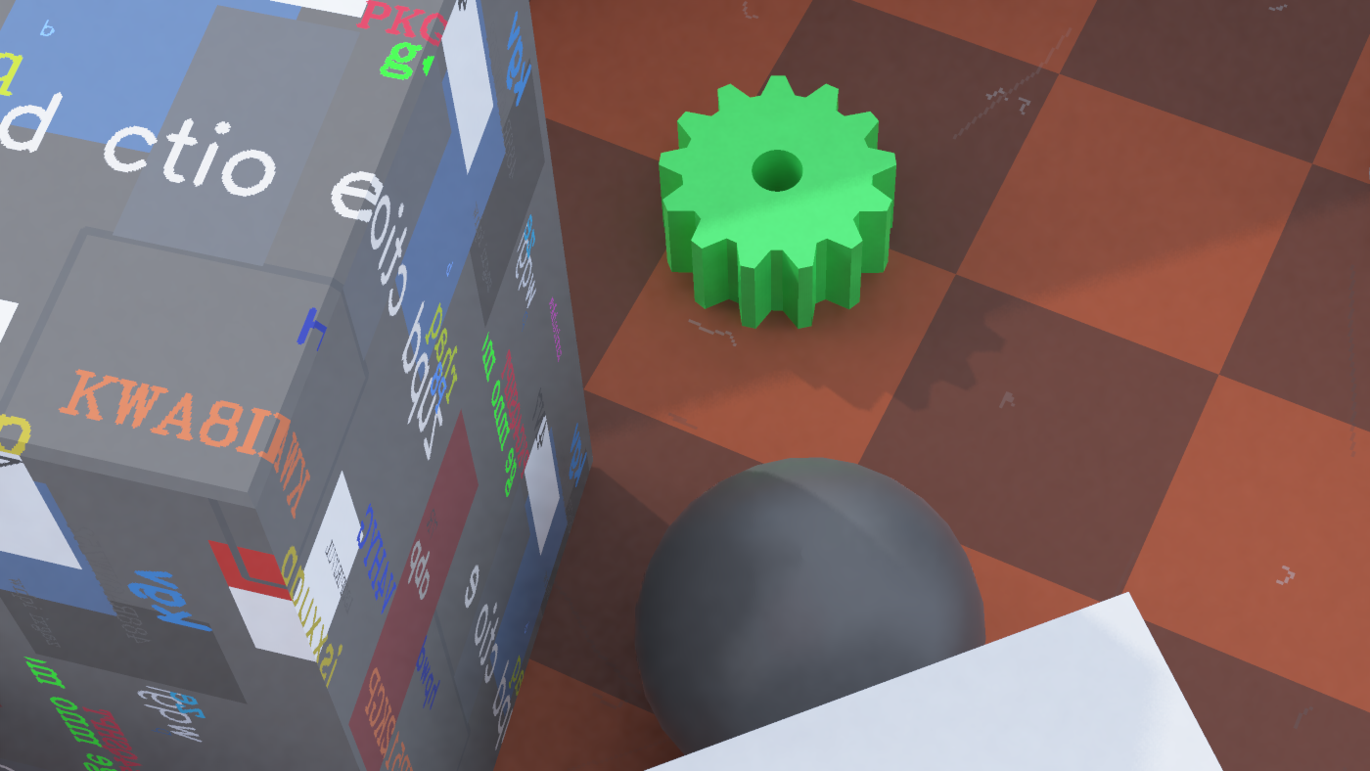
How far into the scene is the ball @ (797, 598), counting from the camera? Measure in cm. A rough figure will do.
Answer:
approximately 26 centimeters
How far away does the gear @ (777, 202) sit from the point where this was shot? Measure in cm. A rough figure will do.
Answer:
approximately 32 centimeters
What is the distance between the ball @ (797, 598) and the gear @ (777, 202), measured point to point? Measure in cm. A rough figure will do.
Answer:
approximately 7 centimeters
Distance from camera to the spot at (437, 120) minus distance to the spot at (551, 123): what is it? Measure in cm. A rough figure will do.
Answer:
approximately -13 centimeters
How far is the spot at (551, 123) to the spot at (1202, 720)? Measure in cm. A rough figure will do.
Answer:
approximately 12 centimeters
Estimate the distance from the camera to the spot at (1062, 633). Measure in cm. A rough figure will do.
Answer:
approximately 24 centimeters
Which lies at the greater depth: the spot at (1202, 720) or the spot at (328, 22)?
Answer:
the spot at (1202, 720)
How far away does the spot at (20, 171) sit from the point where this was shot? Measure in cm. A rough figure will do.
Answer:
approximately 20 centimeters
